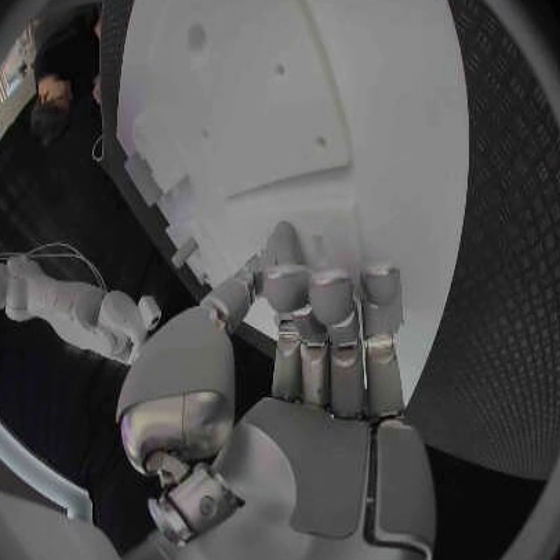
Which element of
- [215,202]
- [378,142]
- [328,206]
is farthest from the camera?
[215,202]

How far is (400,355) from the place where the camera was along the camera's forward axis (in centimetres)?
13.8

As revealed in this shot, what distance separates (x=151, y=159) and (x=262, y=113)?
164 mm

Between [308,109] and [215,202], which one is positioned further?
[215,202]

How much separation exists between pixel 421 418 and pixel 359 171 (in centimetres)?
26.2

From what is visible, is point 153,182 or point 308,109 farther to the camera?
point 153,182

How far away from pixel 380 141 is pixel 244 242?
0.130 metres

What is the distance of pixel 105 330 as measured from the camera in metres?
0.234

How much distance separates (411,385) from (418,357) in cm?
4.8

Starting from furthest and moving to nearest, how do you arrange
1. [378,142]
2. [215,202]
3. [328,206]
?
[215,202] > [328,206] > [378,142]

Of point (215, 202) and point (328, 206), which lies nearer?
point (328, 206)

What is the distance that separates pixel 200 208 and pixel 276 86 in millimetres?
152

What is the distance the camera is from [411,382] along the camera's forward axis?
0.491 feet

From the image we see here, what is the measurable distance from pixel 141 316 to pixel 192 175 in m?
0.260

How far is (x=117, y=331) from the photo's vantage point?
0.252 metres

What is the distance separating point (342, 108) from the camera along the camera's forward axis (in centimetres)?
6.7

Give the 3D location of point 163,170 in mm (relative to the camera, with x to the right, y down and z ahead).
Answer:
(-123, -96, 165)

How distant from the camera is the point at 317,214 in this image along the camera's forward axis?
4.01 inches

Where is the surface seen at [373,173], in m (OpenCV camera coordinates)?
(0.043, -0.040, 0.077)

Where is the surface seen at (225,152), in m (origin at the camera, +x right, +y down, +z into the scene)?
(-0.035, -0.068, 0.111)

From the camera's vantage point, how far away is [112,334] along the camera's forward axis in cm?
24.4

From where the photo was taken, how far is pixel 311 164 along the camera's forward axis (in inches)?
3.34

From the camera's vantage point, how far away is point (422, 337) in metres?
0.112
